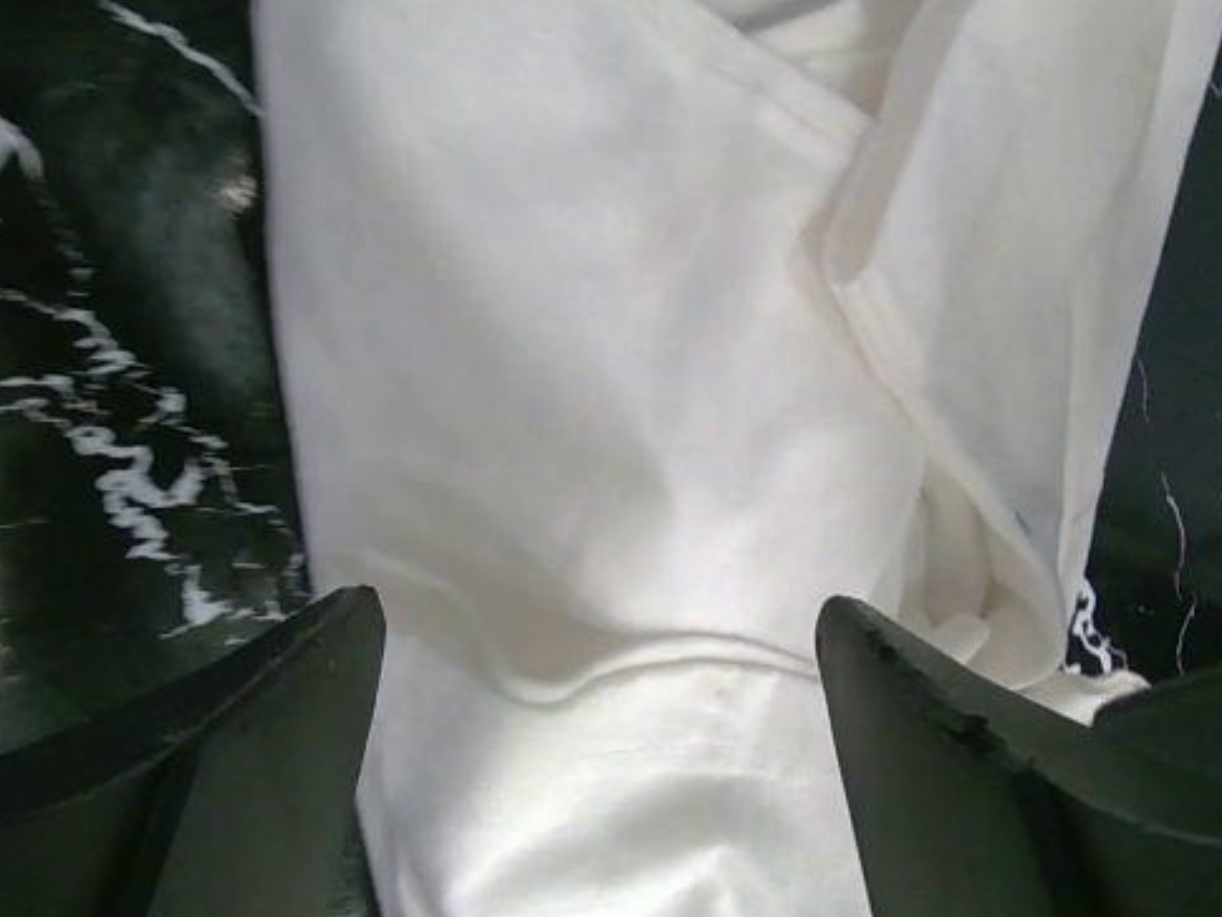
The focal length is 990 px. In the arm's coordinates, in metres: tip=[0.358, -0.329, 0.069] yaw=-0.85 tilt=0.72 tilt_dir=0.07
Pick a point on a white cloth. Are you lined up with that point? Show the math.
White cloth: at (713, 269)
Where the gripper would land if lowered straight down: (497, 533)
Gap right in the image ≈ 0.042 m
Gap up in the image ≈ 0.047 m
Image right, in the arm's axes = (cos(yaw), sin(yaw)) = (cos(-0.85), sin(-0.85)) = (0.660, -0.751)
Image up, in the arm's axes = (-sin(yaw), cos(yaw)) = (0.751, 0.660)
Move = gap right × image right + gap up × image up = 0.042 × (0.660, -0.751) + 0.047 × (0.751, 0.660) = (0.063, -0.001) m
Target = tip + move = (0.358, -0.329) + (0.063, -0.001) = (0.421, -0.330) m
Distance to move = √(0.063² + (-0.001)²) = 0.063 m
Lined up (within 0.02 m)? 0.063 ≥ 0.02, so no
